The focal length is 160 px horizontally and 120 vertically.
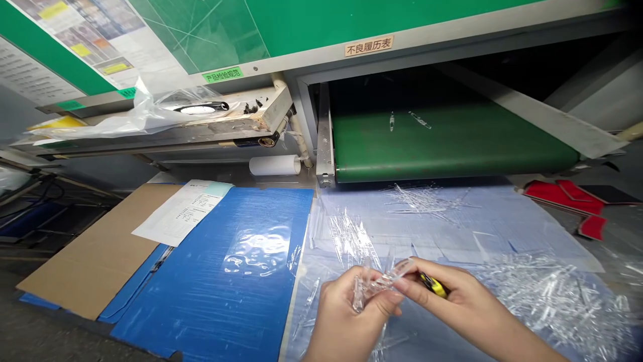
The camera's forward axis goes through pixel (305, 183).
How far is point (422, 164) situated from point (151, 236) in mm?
803

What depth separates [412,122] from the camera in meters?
0.424

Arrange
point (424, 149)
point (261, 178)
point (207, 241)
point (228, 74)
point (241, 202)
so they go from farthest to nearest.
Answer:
point (261, 178)
point (241, 202)
point (207, 241)
point (424, 149)
point (228, 74)

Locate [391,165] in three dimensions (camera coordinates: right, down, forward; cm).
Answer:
(18.8, -5.1, 34.5)

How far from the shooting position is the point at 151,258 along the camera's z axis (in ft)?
1.474

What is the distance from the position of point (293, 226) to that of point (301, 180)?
0.679 feet

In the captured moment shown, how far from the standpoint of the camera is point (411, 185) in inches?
17.63

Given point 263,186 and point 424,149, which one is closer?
point 424,149

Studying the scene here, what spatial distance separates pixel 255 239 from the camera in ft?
1.396

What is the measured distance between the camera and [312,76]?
36.0 centimetres

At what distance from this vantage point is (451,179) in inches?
17.06

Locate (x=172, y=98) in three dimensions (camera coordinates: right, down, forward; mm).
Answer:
(-307, -257, 364)

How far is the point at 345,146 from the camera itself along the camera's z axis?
40.1 cm

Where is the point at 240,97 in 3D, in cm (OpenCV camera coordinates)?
(-15.6, -27.0, 38.0)

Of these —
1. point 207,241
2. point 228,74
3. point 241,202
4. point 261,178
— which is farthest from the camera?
point 261,178

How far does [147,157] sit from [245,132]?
0.760 metres

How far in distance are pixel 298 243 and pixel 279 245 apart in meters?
0.050

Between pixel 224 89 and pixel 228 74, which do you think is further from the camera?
pixel 224 89

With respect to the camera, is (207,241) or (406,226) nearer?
(406,226)

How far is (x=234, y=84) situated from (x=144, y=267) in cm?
73.1

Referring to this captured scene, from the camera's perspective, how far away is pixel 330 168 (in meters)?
0.365

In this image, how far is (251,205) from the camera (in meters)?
0.512

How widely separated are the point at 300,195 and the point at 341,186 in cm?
13.5
